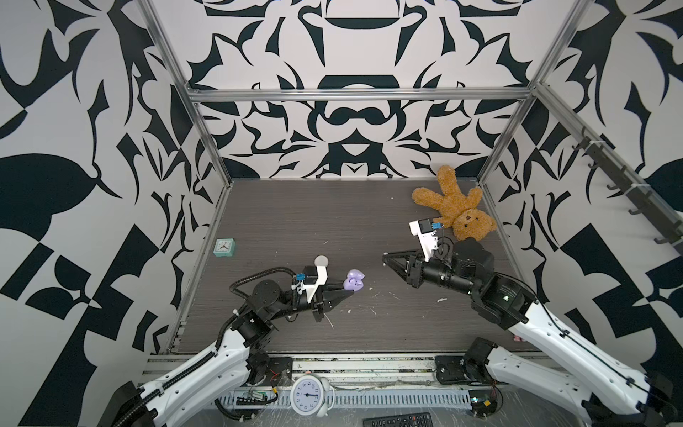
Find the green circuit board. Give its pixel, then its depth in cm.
(482, 403), 71.6 cm
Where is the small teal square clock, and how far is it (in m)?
(225, 247), 0.990 m
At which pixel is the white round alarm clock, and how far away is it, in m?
(310, 394), 0.698 m
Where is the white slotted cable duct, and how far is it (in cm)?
(343, 398), 72.0 cm
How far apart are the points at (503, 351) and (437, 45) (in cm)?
87.9
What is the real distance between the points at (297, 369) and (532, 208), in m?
0.946
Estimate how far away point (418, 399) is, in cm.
72.0
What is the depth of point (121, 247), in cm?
68.2
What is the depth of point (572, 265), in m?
0.780
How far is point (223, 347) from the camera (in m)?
0.535
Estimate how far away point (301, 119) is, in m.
1.052
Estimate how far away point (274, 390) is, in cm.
70.4
